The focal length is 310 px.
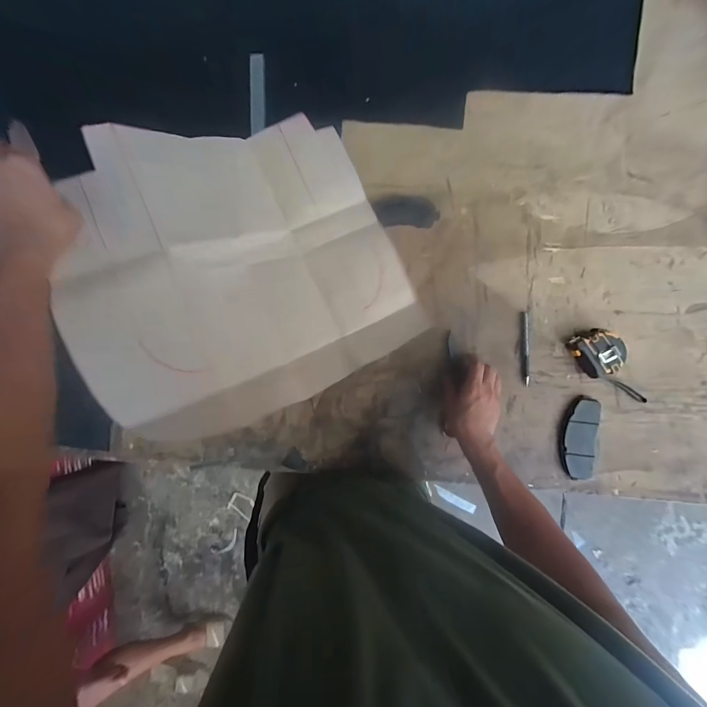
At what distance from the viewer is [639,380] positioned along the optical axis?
0.555 metres

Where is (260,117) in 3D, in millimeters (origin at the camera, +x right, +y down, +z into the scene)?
(-190, -480, 627)

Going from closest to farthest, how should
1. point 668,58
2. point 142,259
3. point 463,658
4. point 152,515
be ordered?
point 463,658
point 142,259
point 668,58
point 152,515

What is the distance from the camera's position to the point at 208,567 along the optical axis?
166.0 centimetres

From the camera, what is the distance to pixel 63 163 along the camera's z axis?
3.297 ft

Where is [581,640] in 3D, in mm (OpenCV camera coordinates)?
(153, 192, 206)

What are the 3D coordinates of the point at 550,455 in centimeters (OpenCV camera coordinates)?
(36.2, 18.7, 56.4)

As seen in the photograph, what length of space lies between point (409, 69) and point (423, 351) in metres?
0.565

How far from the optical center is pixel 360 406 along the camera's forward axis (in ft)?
1.969

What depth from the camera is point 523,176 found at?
578mm

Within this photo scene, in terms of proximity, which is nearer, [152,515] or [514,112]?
[514,112]

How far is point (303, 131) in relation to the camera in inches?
22.98

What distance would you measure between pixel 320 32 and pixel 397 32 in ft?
0.536

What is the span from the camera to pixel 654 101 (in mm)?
556

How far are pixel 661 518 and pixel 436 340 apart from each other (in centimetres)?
163.9

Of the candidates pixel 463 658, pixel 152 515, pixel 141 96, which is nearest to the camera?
pixel 463 658

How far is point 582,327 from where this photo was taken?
1.856ft

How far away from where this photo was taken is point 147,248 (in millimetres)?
433

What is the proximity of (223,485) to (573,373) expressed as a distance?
1.650 m

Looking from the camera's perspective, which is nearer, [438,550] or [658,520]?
[438,550]

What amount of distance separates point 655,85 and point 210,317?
88.8 cm

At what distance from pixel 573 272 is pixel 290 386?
550 millimetres

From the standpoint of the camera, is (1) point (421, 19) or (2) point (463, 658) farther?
(1) point (421, 19)
